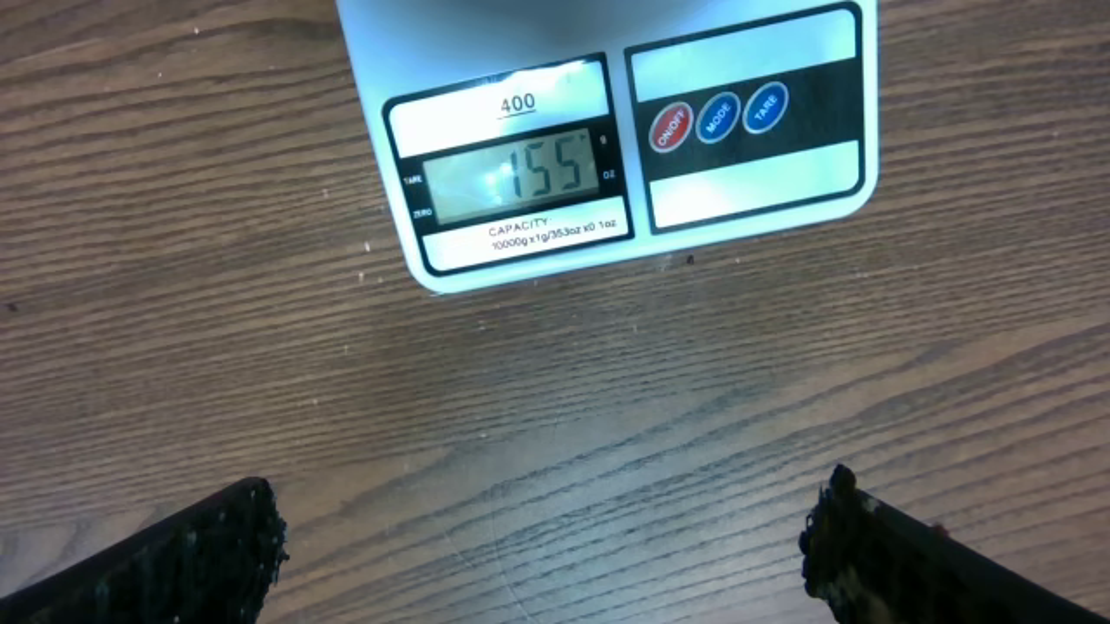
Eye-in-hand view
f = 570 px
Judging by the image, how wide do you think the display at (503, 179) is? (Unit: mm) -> 20 millimetres
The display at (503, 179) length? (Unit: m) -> 0.05 metres
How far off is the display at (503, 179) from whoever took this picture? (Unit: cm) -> 17 centimetres
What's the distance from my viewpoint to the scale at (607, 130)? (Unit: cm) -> 17 centimetres
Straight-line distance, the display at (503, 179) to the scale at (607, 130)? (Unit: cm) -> 3 centimetres
